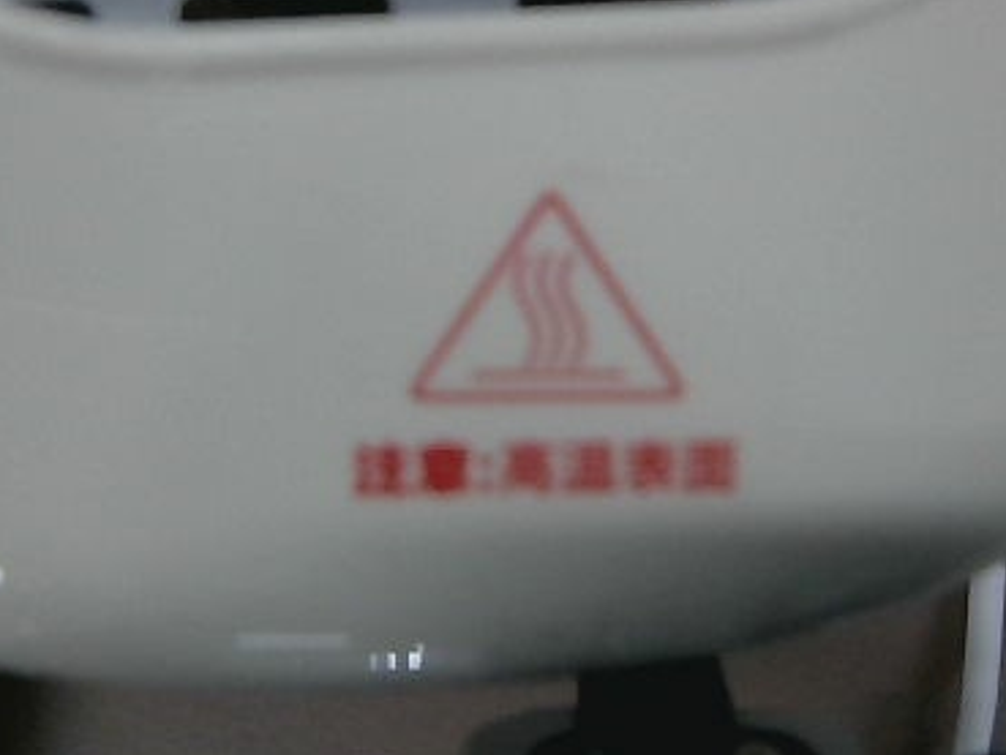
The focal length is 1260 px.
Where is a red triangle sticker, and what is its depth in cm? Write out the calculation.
Pixel: (546, 331)
Endpoints: (547, 192), (547, 402)
Span in pixels = 402 - 192 = 210 px
Real span: about 1.7 cm
Distance from the camera = focal length * real span / span in pixels = 1260 * 1.7 / 210 = 10.2 cm
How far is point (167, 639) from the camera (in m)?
0.101
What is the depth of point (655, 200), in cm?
9.9
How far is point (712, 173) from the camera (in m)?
0.100
